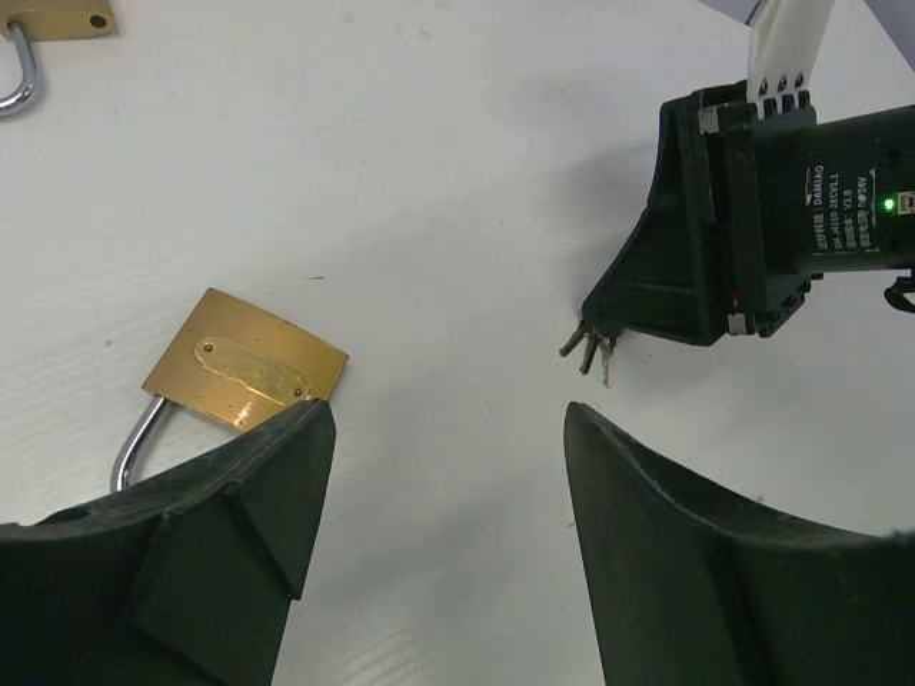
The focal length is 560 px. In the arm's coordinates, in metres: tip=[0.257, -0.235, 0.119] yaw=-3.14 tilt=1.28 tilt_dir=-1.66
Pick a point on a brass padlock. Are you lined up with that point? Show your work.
Brass padlock: at (236, 365)
Spot straight below the gripper: (376, 471)
Offset right in the image ≈ -0.063 m
Offset up in the image ≈ 0.036 m
Image right, in the arm's axes = (cos(yaw), sin(yaw)) = (cos(-3.14), sin(-3.14)) = (-1.000, -0.002)
Image up, in the arm's axes = (-sin(yaw), cos(yaw)) = (0.002, -1.000)
Move = offset right · image right + offset up · image up = -0.063 · (-1.000, -0.002) + 0.036 · (0.002, -1.000) = (0.063, -0.036) m
Goal = tip + move = (0.257, -0.235) + (0.063, -0.036) = (0.320, -0.271) m
Length of the move = √(0.063² + (-0.036)²) = 0.073 m
Lined up (within 0.02 m)? 0.073 ≥ 0.02, so no
